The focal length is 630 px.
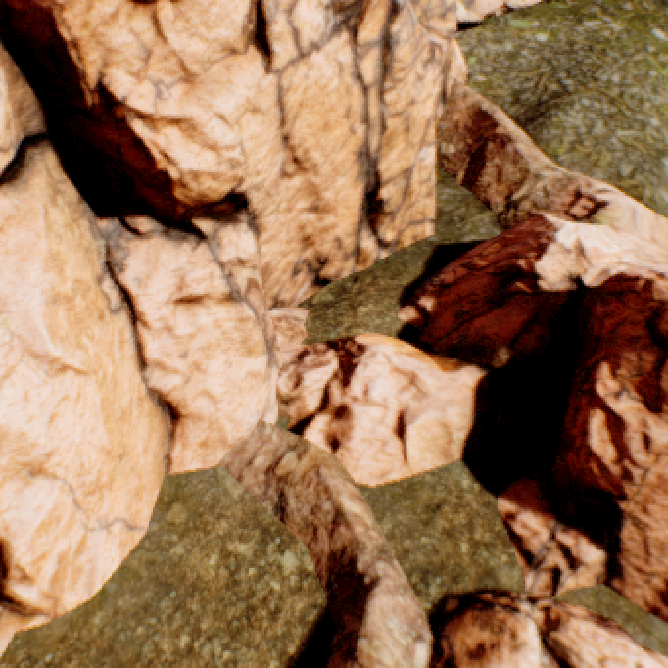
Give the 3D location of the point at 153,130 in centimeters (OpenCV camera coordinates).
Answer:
(-493, -556, 1614)

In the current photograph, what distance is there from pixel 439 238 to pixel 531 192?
15.9 ft

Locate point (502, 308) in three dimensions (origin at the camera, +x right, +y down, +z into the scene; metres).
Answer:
(5.82, -1.02, 23.06)

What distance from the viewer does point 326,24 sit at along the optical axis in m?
18.3

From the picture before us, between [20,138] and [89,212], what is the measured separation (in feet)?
9.93

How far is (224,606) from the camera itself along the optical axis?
16.2m

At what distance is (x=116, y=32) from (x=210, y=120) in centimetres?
332

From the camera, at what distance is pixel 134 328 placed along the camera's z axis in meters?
18.6

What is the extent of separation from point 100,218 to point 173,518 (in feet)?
30.3

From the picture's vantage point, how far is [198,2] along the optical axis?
52.2 feet

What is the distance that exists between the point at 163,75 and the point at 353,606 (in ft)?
47.8

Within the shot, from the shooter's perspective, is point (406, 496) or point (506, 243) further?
point (506, 243)

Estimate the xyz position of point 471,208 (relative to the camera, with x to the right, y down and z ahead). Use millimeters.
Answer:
(6322, -6049, 30149)

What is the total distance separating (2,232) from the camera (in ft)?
51.3

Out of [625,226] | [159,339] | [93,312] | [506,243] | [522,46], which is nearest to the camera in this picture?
[93,312]

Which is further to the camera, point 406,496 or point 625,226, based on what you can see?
point 625,226

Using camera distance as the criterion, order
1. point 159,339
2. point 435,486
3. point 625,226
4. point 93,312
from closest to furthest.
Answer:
point 93,312 < point 159,339 < point 435,486 < point 625,226

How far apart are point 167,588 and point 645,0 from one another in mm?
45588

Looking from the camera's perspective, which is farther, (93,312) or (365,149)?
(365,149)

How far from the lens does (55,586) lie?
596 inches

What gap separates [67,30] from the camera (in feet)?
47.4

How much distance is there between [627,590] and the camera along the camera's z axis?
715 inches

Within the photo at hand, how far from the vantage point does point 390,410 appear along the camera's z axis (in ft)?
67.7
